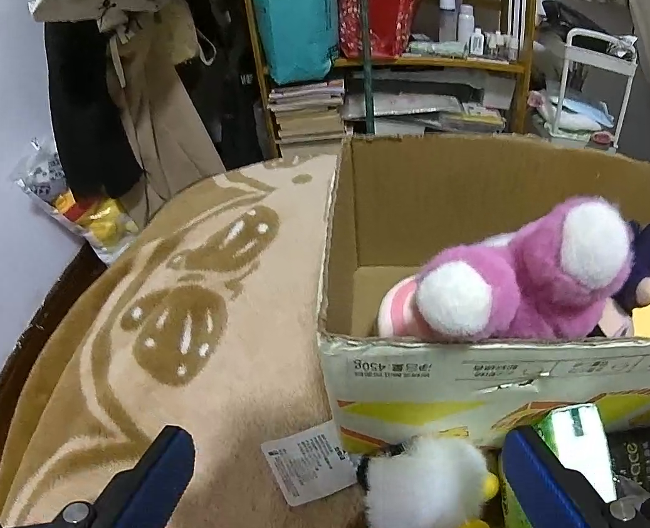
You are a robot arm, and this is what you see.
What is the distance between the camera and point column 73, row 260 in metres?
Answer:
It's roughly 1.01 m from the lens.
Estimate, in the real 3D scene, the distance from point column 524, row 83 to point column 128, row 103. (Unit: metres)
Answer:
Around 0.98 m.
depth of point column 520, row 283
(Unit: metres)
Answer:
About 0.10 m.
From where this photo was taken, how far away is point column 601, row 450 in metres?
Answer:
Approximately 0.11 m.
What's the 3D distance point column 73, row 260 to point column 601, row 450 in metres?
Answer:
Roughly 1.27 m.
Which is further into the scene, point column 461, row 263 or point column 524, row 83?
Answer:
Point column 524, row 83 sits farther back.
